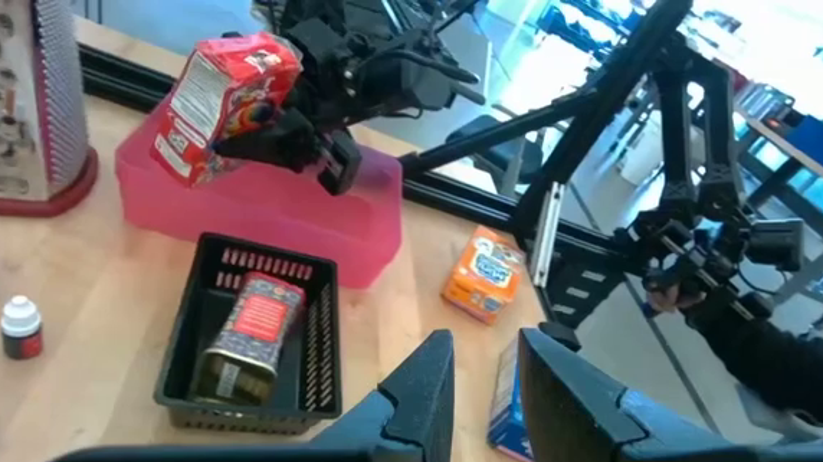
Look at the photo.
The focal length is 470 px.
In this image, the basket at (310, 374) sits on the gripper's left.
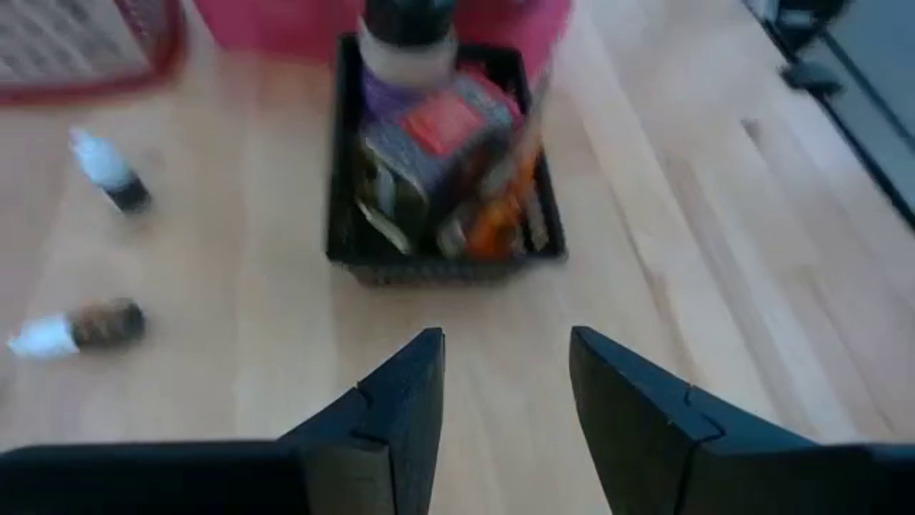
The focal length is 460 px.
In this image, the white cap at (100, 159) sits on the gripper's left.
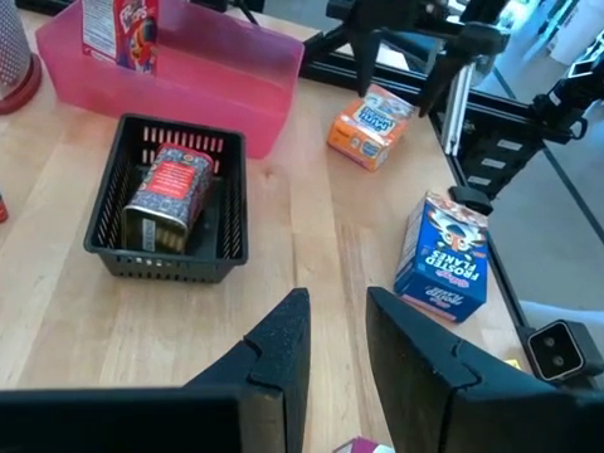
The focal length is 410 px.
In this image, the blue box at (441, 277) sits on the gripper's right.
